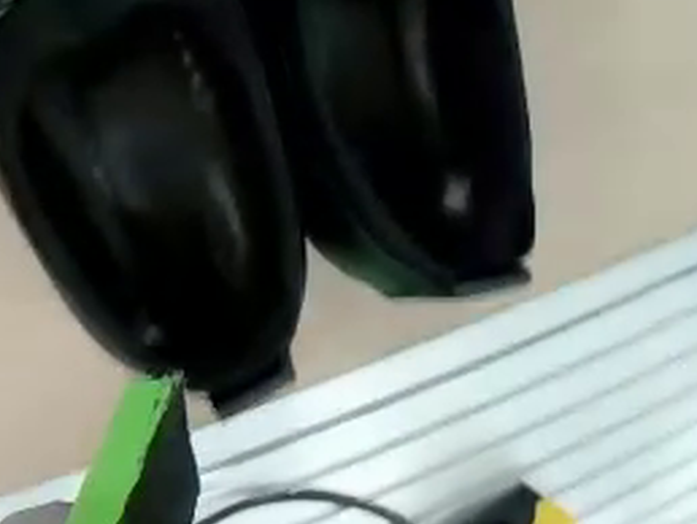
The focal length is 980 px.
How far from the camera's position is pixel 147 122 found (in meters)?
0.226

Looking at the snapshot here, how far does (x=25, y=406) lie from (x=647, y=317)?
393mm

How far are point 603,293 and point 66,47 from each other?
16.88 inches

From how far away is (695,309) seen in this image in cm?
60.2

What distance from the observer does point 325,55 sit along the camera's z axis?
9.16 inches

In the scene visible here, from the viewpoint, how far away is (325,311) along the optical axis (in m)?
0.356

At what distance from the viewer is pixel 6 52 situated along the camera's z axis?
0.206 metres

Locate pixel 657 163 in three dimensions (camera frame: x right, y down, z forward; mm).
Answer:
(125, -39, 383)

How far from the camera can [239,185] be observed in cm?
23.8

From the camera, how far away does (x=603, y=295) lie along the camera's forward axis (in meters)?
0.571

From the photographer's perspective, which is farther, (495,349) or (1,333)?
(495,349)

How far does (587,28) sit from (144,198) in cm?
19.6

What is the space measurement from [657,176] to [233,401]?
0.724 feet

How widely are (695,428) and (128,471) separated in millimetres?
590

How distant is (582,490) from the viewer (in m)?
0.624

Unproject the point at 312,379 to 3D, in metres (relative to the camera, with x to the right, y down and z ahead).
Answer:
(-0.014, 0.044, 0.363)

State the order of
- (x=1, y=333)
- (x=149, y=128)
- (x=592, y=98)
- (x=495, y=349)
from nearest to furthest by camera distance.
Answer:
(x=149, y=128) → (x=1, y=333) → (x=592, y=98) → (x=495, y=349)

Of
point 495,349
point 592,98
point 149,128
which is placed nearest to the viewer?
point 149,128

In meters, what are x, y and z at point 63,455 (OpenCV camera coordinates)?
(-0.103, 0.071, 0.343)

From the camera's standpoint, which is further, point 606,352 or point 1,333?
point 606,352

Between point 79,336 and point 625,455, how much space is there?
0.418m

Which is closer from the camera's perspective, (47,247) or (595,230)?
(47,247)

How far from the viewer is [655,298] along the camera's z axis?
1.924 ft
